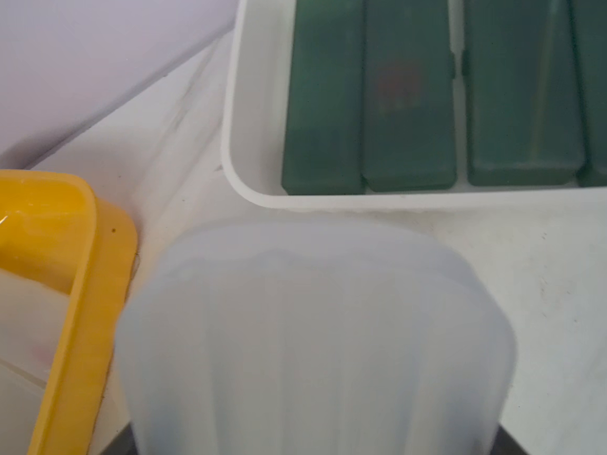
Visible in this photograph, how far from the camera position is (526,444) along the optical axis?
0.749 feet

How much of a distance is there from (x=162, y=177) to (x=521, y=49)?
0.34 m

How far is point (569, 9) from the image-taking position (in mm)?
255

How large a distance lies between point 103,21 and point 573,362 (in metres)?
0.50

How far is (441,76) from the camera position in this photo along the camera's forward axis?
27.1 centimetres

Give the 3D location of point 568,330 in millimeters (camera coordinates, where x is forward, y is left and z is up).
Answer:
(235, -175, -63)

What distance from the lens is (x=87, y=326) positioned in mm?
308

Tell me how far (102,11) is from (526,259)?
446 millimetres

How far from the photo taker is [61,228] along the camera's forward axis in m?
0.40

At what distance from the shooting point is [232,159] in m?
0.27

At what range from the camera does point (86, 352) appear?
1.014 ft

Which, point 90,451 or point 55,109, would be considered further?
point 55,109

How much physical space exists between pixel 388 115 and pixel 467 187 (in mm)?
80

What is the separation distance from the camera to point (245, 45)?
29.7 cm

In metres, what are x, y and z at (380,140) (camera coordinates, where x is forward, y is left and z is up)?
(0.276, -0.060, 0.064)

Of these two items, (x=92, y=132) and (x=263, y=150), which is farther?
(x=92, y=132)

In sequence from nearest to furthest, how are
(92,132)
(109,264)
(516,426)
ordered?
(516,426) → (109,264) → (92,132)

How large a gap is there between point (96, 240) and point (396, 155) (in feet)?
0.85

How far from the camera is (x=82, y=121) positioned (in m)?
0.46

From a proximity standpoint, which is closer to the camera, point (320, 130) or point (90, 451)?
point (320, 130)

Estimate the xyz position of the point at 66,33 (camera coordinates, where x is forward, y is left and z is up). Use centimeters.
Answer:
(36.6, 24.9, 18.9)

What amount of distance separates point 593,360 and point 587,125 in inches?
5.63

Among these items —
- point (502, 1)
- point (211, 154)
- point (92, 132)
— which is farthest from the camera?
point (92, 132)
